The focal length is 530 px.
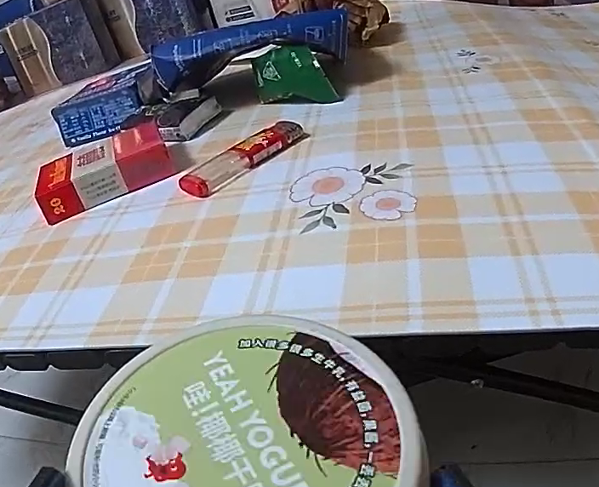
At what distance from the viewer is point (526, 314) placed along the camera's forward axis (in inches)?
6.67

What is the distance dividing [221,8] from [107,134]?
0.60 meters

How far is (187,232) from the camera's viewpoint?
0.26 m

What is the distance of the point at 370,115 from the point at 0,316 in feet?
0.83

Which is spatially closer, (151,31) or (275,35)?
(275,35)

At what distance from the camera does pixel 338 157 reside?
29.4 cm

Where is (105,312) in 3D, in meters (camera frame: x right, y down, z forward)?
(-0.085, 0.029, 0.218)

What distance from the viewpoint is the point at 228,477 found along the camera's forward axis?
0.323 ft

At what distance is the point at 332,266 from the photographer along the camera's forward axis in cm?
21.2

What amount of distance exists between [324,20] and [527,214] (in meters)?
0.22

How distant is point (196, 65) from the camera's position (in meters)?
0.37

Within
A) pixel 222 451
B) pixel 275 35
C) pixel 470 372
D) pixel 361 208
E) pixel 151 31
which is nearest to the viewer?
pixel 222 451

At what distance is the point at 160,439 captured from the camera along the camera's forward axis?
0.11m

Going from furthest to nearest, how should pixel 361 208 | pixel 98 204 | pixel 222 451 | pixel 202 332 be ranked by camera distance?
pixel 98 204 → pixel 361 208 → pixel 202 332 → pixel 222 451

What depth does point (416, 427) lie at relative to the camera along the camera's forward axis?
10.5 centimetres

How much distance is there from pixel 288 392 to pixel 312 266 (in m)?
0.10

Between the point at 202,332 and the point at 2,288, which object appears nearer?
the point at 202,332

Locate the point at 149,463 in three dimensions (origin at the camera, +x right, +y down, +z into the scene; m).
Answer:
(-0.032, 0.046, 0.101)

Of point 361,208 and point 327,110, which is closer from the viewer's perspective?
point 361,208

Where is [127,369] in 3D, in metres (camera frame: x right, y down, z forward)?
(-0.043, 0.031, 0.123)

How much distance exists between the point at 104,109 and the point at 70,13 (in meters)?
0.58

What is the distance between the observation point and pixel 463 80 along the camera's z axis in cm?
37.2

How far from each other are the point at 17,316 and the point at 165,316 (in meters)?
0.09
